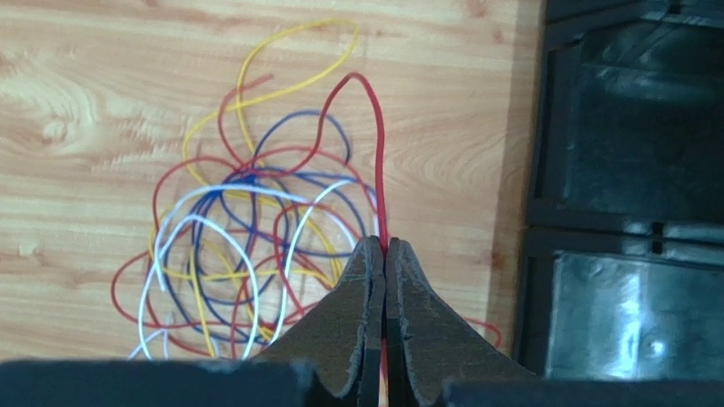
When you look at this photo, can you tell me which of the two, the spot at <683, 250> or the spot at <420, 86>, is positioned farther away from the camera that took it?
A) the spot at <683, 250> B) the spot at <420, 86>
B) the spot at <420, 86>
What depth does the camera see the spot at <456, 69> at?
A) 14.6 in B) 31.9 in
A) 14.6 in
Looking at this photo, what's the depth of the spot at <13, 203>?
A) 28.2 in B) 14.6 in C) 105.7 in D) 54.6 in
B) 14.6 in
